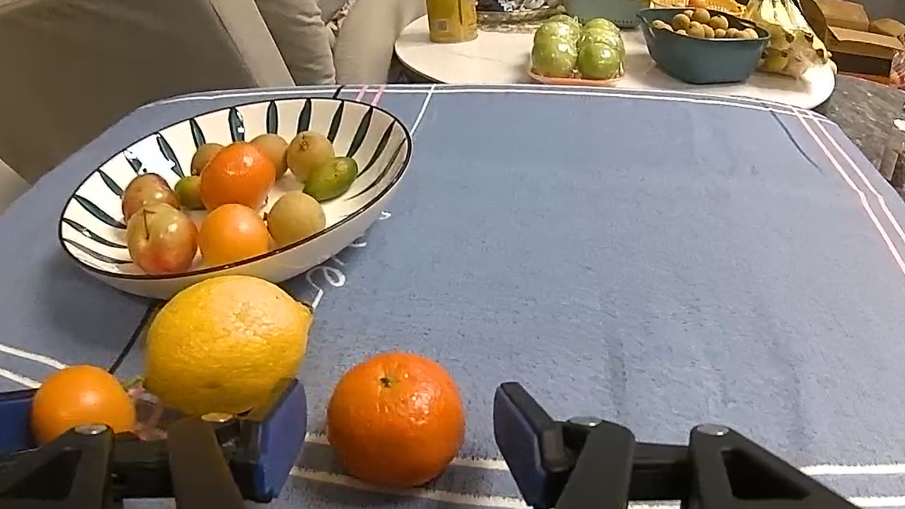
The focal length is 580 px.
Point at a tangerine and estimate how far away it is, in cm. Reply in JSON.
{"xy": [396, 418], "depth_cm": 13.6}
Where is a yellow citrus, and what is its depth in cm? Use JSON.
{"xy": [226, 345], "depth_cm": 17.6}
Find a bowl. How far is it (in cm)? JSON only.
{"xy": [377, 148], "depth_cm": 30.7}
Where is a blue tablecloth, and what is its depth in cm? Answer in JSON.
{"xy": [666, 266], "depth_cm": 23.6}
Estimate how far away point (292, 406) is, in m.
0.126
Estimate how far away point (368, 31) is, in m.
0.878
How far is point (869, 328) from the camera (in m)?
0.184
